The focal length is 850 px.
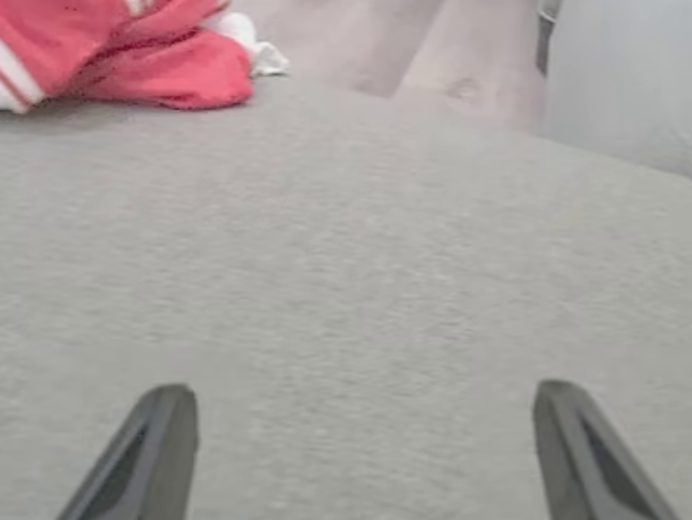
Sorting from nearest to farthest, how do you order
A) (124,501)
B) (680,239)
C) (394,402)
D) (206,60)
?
(124,501), (394,402), (680,239), (206,60)

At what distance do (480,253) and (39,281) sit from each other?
0.162 meters

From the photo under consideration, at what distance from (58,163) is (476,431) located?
0.664ft

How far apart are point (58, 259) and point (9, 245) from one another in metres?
0.019

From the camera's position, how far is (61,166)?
345mm

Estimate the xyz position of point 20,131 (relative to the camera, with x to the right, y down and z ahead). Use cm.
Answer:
(-13.7, -5.3, 36.9)

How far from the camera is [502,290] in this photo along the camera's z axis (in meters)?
0.315

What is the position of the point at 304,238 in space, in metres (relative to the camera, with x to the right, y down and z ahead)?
(-0.015, -0.008, 0.322)

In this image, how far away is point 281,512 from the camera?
8.50 inches

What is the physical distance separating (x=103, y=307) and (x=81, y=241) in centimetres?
3.9

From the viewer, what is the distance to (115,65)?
40.4 centimetres

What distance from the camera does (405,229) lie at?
342 millimetres

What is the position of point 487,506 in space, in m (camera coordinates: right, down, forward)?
(0.039, 0.067, 0.226)

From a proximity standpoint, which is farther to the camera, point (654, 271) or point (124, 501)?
point (654, 271)

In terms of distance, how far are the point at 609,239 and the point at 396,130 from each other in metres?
0.128

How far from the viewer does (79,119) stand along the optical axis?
0.385 metres

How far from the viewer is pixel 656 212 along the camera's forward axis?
410mm

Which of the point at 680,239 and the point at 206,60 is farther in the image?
the point at 206,60

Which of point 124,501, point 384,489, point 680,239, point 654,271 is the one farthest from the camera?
point 680,239

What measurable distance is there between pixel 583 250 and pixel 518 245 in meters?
0.029

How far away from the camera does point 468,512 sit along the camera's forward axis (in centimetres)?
22.4

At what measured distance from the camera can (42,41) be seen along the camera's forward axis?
0.372 m

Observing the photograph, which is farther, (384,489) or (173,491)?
(384,489)
